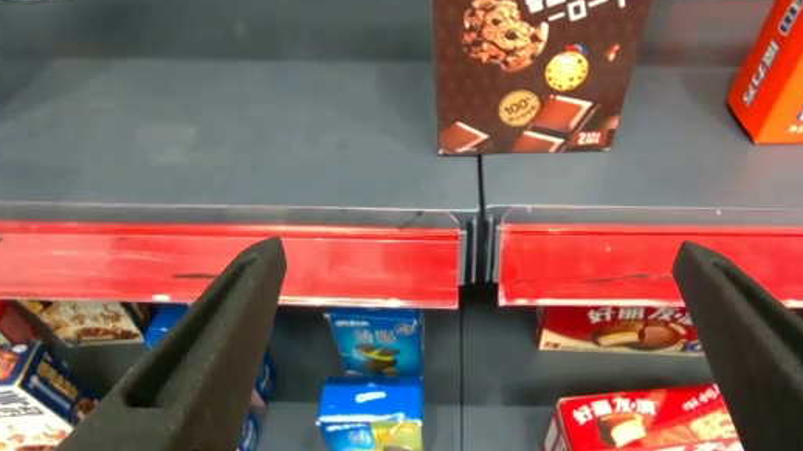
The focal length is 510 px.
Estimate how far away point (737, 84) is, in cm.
27.1
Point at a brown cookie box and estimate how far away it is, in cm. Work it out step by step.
Pixel: (540, 70)
Edge pixels: (436, 73), (631, 73)
Size in pixels = 631 - 436 = 195 px
Physical size ~ 8.8 cm
Distance = focal length * physical size / size in pixels = 510 * 8.8 / 195 = 23.0 cm
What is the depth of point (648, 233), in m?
0.230
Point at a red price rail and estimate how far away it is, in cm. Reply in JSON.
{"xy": [341, 264], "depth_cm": 24.5}
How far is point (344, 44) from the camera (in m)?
0.343
